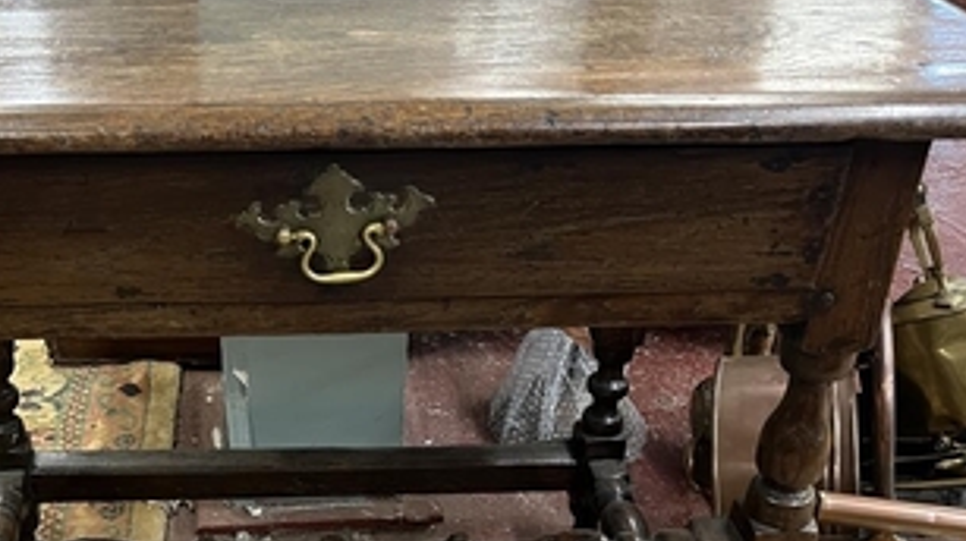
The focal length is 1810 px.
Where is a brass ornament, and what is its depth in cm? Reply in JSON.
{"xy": [338, 228], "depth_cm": 114.7}
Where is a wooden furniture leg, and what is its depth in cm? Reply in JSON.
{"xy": [788, 495], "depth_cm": 129.5}
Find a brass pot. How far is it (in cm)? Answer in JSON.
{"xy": [964, 347], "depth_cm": 163.6}
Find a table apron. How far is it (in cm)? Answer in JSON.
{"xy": [256, 287], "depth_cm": 118.4}
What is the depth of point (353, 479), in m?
1.642
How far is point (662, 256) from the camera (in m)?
1.184
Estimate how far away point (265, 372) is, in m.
1.811
